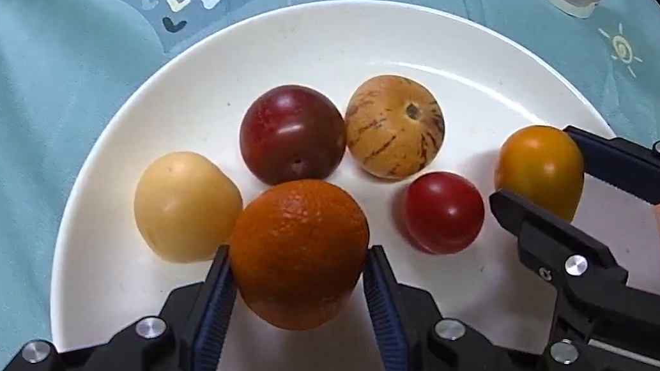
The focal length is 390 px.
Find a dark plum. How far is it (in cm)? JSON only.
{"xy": [292, 134], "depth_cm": 13.6}
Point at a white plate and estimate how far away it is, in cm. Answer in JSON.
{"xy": [427, 37], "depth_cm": 18.3}
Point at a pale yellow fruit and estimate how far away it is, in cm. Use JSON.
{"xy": [187, 206], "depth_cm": 12.4}
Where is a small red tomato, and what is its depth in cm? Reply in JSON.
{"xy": [444, 212], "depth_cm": 13.3}
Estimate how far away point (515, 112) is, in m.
0.18
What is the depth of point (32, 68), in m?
0.19
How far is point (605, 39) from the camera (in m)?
0.23
